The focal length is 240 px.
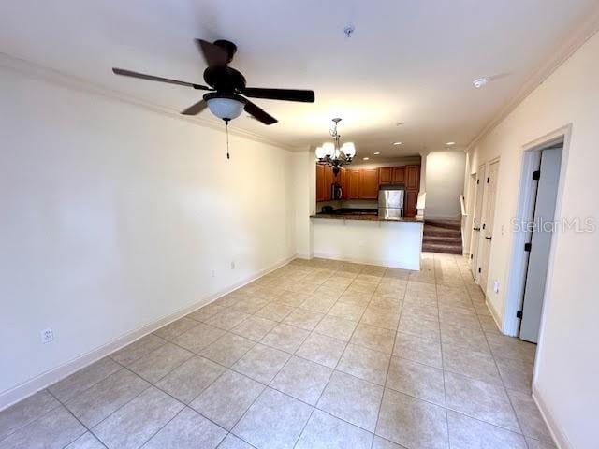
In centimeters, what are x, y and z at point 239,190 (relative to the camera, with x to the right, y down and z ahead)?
(-96, -54, 381)

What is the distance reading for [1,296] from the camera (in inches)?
69.2

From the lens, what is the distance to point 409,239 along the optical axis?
4695mm

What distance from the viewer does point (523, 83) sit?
2.17 meters

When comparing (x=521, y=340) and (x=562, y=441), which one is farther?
(x=521, y=340)

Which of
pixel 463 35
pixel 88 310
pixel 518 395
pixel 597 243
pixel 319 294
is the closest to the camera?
pixel 597 243

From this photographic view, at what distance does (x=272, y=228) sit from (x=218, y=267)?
4.78 feet

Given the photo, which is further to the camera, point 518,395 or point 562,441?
point 518,395

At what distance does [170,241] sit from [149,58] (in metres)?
1.87

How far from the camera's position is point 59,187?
1994mm

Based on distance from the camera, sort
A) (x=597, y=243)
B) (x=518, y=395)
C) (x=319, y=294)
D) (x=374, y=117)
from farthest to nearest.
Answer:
(x=319, y=294) > (x=374, y=117) > (x=518, y=395) > (x=597, y=243)

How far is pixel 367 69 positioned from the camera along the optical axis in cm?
189

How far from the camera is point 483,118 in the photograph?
3.22m

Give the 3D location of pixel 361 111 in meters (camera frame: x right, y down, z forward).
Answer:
(0.74, -1.35, 2.88)

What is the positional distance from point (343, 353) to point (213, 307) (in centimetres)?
187

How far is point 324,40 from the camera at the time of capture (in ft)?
5.03

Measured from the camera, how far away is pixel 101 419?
1683 mm

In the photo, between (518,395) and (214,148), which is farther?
(214,148)

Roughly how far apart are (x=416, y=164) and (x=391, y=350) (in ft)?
19.6

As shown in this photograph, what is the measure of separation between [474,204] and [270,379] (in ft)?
15.0

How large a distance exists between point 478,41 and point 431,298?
9.96 ft

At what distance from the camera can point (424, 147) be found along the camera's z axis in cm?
543

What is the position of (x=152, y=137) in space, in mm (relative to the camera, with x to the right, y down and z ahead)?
(-1596, -938, 2605)
